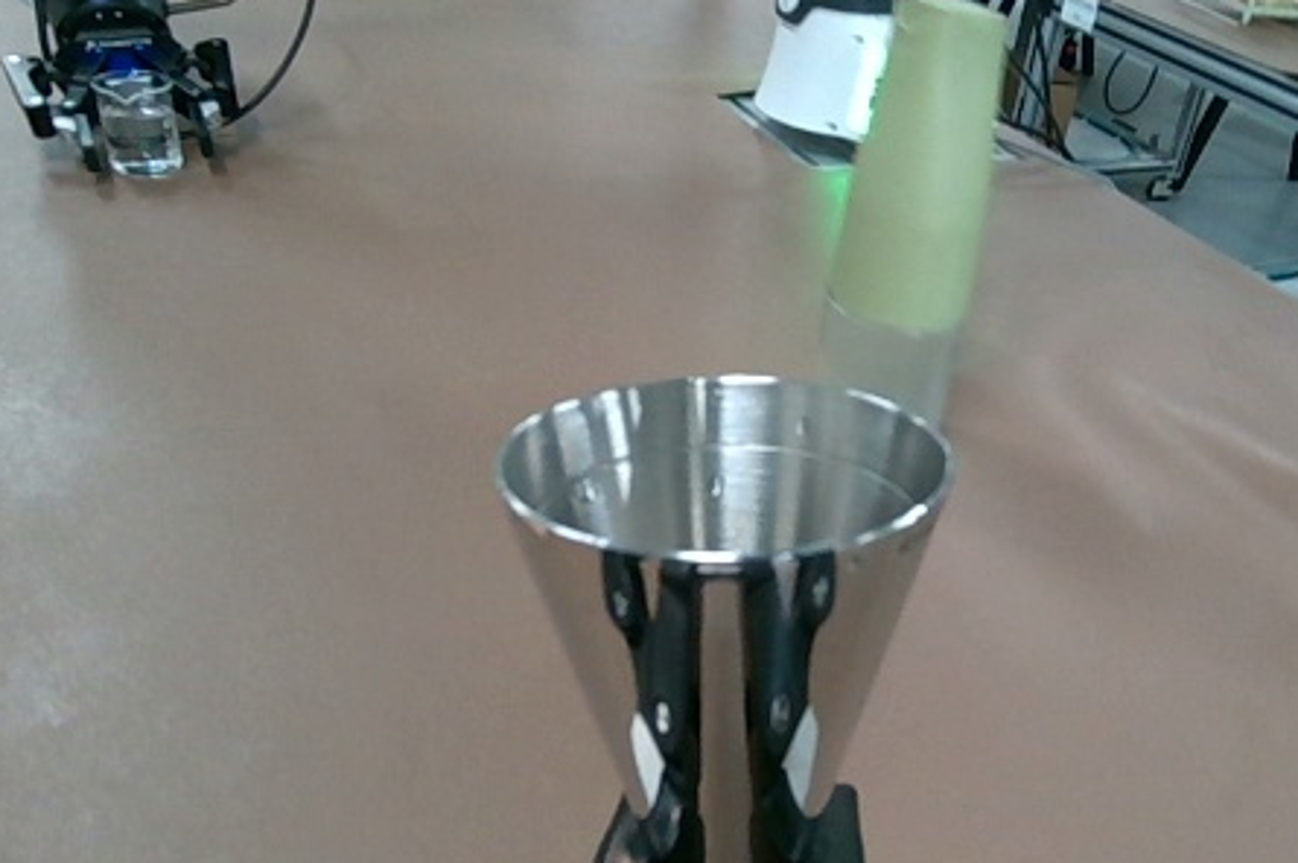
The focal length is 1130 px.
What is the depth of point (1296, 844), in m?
0.426
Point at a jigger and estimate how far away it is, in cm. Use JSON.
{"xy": [730, 672], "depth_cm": 10.1}
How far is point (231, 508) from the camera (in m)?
0.504
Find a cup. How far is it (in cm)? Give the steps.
Location: (135, 97)
Endpoints: (130, 74), (147, 177)
Size in pixels = sqrt((147 - 130)^2 + (177 - 74)^2) = 104 px
Real size: about 7.2 cm
Depth = focal length * real size / size in pixels = 1130 * 7.2 / 104 = 78.2 cm
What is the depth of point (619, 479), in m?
0.128
